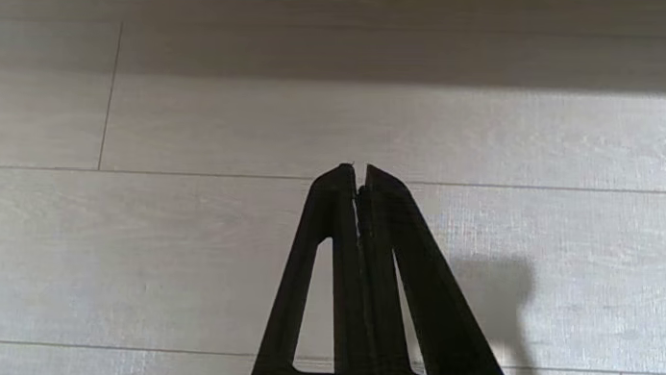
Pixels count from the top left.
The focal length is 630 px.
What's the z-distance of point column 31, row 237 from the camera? 68.1 cm.
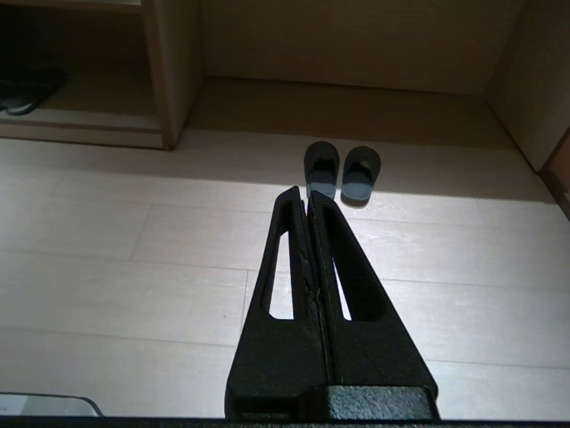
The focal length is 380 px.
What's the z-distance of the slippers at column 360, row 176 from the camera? 115.5 cm.
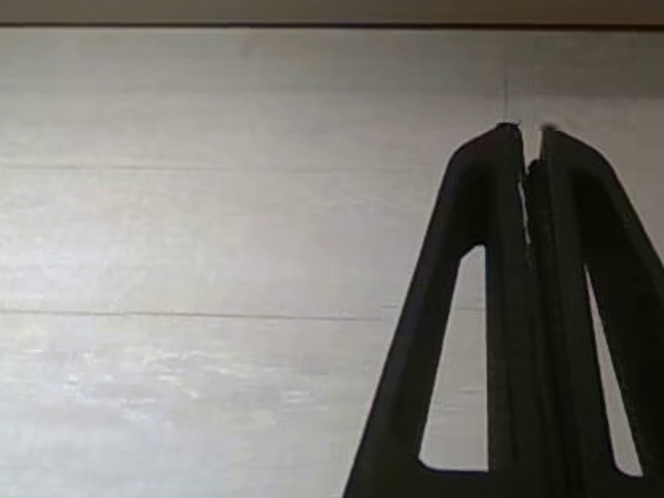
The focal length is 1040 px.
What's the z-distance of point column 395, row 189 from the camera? 107.4 cm.
